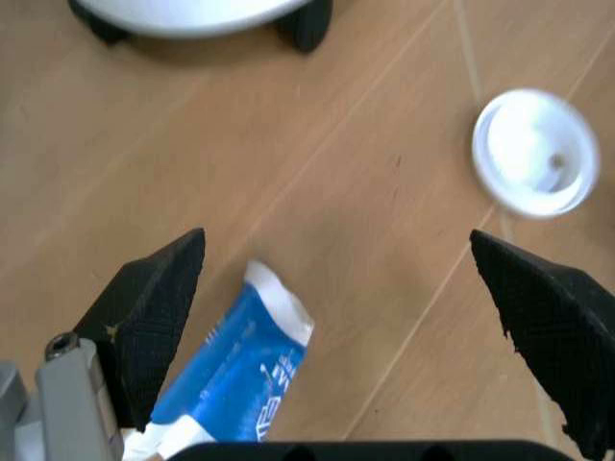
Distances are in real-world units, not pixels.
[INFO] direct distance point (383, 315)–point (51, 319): 27.9 cm
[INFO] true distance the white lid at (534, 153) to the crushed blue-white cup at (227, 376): 28.3 cm
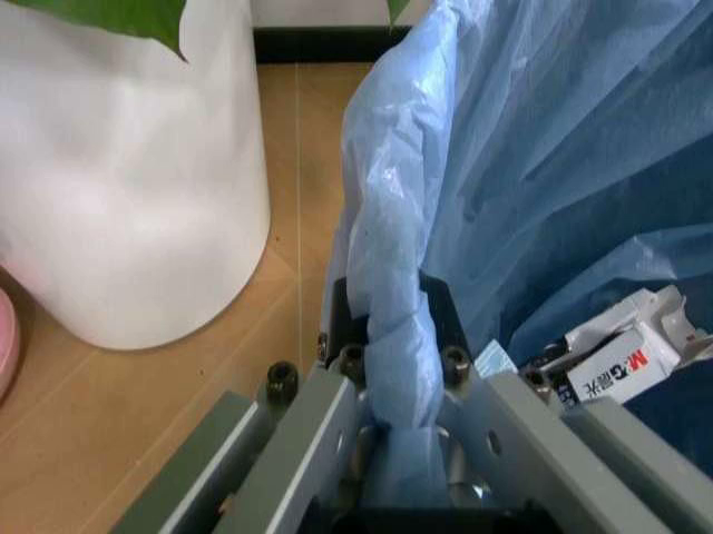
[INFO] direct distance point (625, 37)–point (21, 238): 47.4 cm
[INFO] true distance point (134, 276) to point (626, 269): 44.3 cm
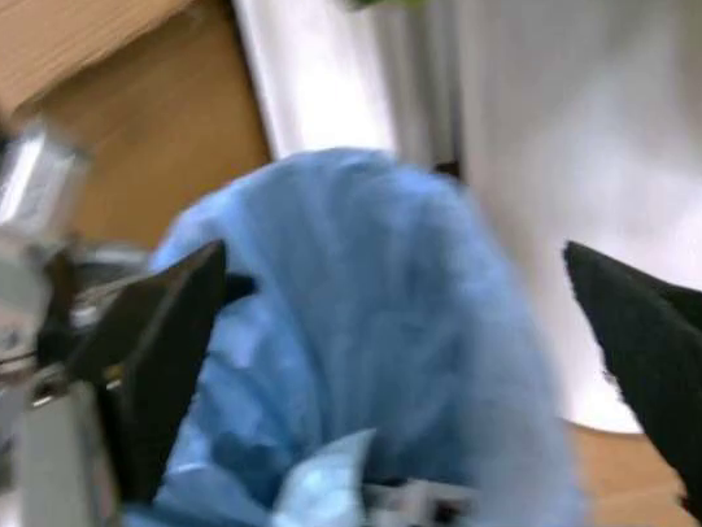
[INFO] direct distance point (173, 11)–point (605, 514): 71.1 cm
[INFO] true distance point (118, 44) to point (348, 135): 31.5 cm
